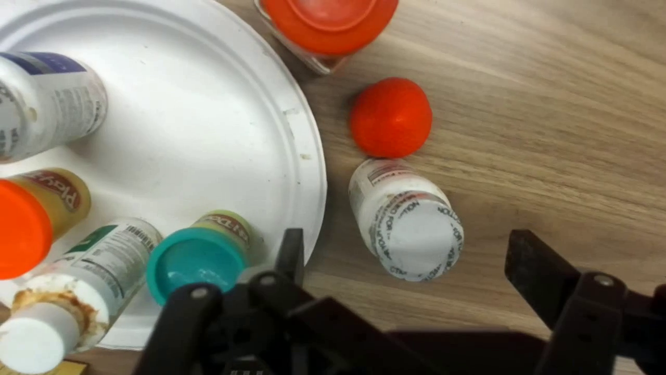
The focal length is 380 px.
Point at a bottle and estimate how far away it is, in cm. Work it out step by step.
Position in the image: (73, 300)
Opposite edges: (53, 262), (106, 331)
Size in the image = sqrt((106 - 53)^2 + (331 - 262)^2) = 87 px
Actual size ≈ 4.0 cm
Distance from the camera = focal length * actual size / size in the image = 380 * 4.0 / 87 = 17.5 cm
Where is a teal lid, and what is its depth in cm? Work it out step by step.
Position in the image: (197, 257)
Opposite edges: (146, 272), (241, 252)
Size in the image = sqrt((241 - 146)^2 + (272 - 252)^2) = 97 px
Actual size ≈ 4.9 cm
Distance from the camera = focal length * actual size / size in the image = 380 * 4.9 / 97 = 19.2 cm
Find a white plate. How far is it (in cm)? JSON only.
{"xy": [204, 145], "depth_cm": 23.0}
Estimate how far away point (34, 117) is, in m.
0.157
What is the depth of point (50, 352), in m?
0.155
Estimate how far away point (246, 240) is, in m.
0.230
